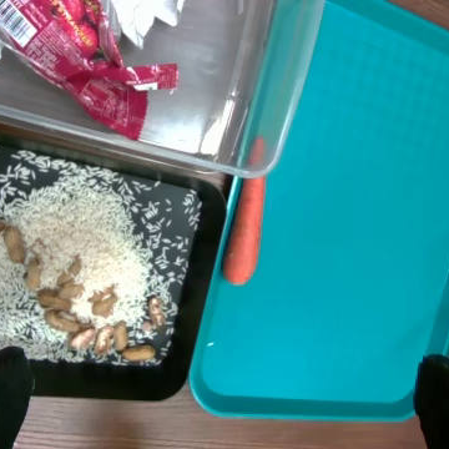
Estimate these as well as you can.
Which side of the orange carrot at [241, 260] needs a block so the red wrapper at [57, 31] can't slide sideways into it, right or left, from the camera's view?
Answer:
Left.
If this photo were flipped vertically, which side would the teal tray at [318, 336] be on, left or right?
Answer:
Right.
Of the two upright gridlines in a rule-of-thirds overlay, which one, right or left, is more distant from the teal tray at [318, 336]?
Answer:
Left.
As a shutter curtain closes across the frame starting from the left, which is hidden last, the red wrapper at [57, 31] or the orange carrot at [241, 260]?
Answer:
The orange carrot.
